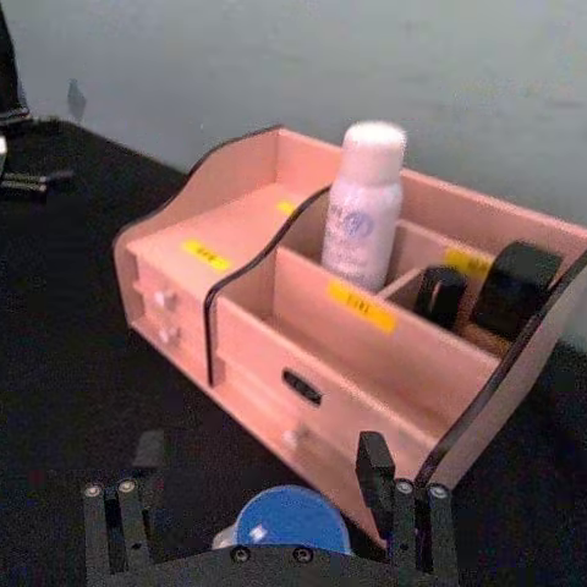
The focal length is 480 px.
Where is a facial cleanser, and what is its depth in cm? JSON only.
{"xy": [365, 202], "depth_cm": 28.3}
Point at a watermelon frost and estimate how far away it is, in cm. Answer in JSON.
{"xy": [284, 521], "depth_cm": 23.0}
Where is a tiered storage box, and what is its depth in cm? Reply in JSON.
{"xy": [253, 329], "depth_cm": 29.9}
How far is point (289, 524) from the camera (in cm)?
22.9
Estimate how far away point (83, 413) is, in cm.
35.5
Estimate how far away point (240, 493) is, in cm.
30.6
